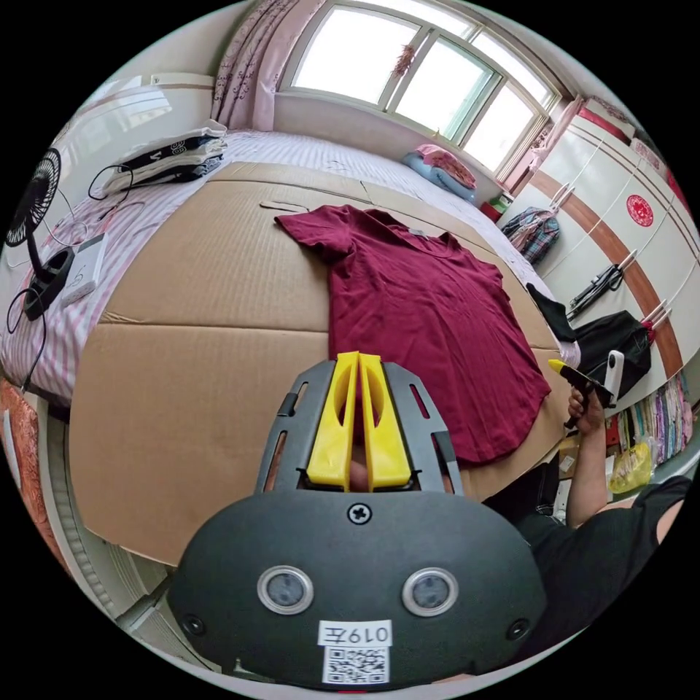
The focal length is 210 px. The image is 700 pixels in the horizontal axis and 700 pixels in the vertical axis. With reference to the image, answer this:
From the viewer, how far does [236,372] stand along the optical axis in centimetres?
23.7

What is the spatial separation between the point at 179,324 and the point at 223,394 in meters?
0.13

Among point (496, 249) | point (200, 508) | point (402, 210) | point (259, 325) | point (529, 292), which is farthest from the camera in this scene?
point (496, 249)

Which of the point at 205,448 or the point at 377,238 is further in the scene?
the point at 377,238

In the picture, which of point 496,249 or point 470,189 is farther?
point 470,189

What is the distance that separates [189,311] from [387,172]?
5.714ft

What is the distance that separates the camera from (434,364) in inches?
13.63

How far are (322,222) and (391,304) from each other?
0.29 metres

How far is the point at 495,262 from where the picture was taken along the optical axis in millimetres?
837

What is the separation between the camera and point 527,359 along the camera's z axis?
1.585 ft

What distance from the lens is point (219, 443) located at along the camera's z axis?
0.19m

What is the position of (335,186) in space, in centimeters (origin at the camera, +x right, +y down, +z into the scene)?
(-6.2, -66.7, 65.1)

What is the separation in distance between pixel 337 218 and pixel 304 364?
1.381ft

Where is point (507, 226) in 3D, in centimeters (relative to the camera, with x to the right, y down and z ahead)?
(216.3, -178.1, 201.7)

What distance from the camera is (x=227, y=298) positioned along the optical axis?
281 mm

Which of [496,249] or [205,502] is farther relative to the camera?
[496,249]

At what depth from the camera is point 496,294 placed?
57.8cm

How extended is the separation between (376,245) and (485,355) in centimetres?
37.3

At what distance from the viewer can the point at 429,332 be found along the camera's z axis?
380 mm

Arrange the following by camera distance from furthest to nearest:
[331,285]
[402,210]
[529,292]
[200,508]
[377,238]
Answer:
[529,292] → [402,210] → [377,238] → [331,285] → [200,508]

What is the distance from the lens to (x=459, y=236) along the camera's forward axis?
2.676ft

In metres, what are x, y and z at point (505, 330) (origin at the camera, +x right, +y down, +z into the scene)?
(0.449, -0.072, 0.500)

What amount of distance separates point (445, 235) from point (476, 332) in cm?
45.2
